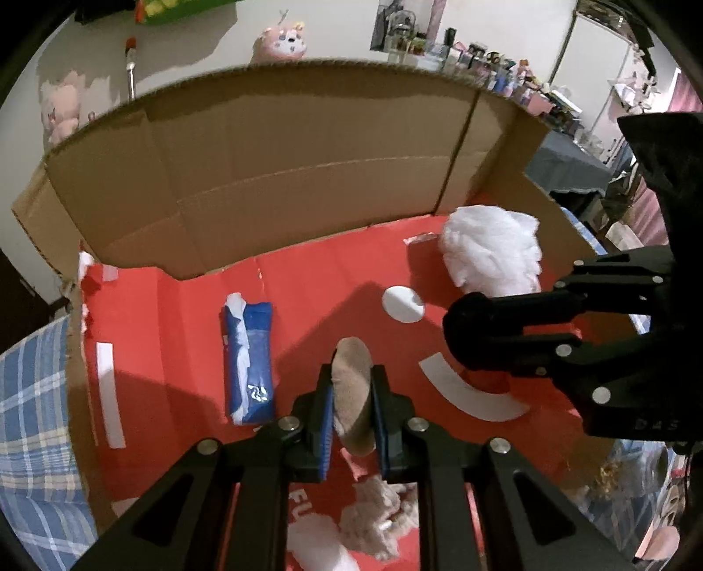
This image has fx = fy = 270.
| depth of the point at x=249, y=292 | 0.179 m |
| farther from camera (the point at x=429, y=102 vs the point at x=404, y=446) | the point at x=429, y=102 |
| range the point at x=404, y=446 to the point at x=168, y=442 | 0.119 m |
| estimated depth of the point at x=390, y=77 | 0.115 m |
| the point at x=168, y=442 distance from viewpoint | 0.102 m |
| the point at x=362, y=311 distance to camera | 0.184 m |
